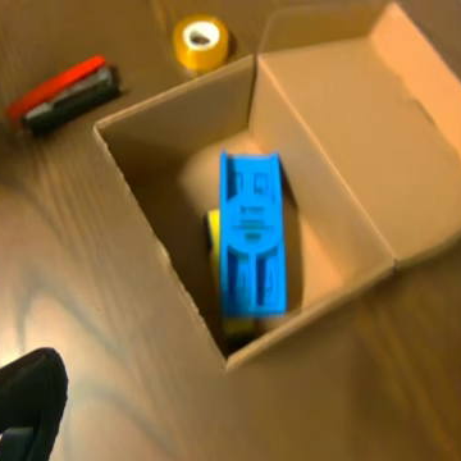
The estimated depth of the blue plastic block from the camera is 33.8 cm.
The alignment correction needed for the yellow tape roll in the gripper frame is 6.8 cm to the left and 7.7 cm up.
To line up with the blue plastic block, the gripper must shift left.
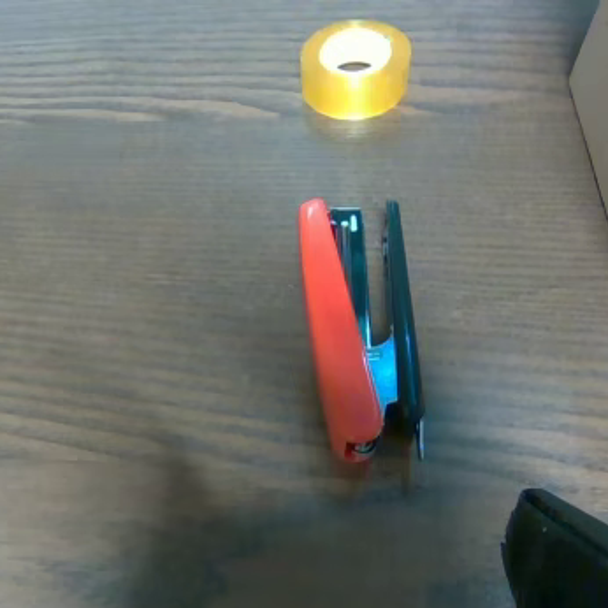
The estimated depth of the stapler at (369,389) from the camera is 17.8 cm.
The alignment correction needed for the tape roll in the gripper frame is 6.0 cm to the right and 6.7 cm up.
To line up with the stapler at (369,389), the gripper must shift right.
